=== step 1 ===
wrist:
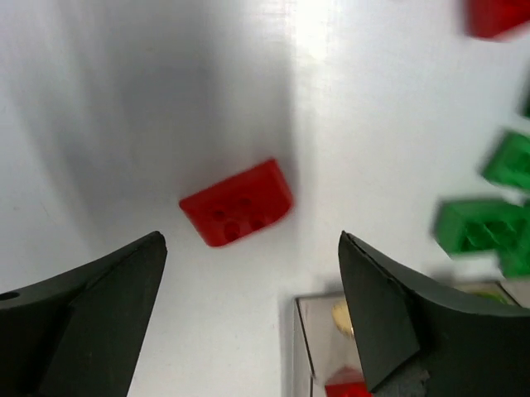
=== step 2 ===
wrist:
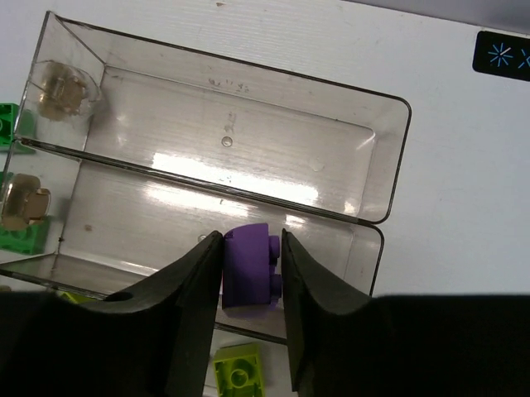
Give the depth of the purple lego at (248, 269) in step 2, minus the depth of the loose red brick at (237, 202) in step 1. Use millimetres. -52 mm
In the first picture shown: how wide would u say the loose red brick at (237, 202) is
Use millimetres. Approx. 35 mm
